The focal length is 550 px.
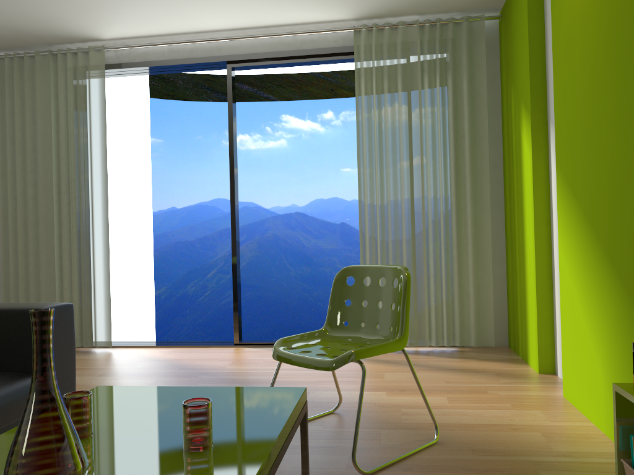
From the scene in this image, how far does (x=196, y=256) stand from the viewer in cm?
1067

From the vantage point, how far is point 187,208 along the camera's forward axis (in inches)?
418

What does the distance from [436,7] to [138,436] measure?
379 cm

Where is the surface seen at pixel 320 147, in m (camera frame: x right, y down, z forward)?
(0.07, -1.77, 10.82)

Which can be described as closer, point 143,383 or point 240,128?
point 143,383

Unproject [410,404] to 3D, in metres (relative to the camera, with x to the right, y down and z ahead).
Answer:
(0.49, 0.88, 2.91)

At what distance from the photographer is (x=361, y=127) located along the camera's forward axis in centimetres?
442

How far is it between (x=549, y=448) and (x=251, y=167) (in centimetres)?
917

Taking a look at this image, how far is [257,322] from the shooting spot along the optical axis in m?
10.8

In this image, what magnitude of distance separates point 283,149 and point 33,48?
632 cm

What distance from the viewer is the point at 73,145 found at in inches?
186

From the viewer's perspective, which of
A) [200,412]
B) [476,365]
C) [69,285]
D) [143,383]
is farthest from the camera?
[69,285]

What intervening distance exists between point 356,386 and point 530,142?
1882 millimetres

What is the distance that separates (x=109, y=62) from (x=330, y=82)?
21.4 ft

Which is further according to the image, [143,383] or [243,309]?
[243,309]

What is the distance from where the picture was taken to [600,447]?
225cm

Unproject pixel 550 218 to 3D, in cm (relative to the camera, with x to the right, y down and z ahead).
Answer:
(147, -12, 346)

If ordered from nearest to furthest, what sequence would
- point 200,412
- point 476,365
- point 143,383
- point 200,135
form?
point 200,412 < point 143,383 < point 476,365 < point 200,135

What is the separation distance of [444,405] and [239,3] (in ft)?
10.1

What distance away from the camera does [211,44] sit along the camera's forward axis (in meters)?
4.69

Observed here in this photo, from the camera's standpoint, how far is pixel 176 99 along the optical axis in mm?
10586

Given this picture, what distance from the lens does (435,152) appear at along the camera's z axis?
14.2 ft
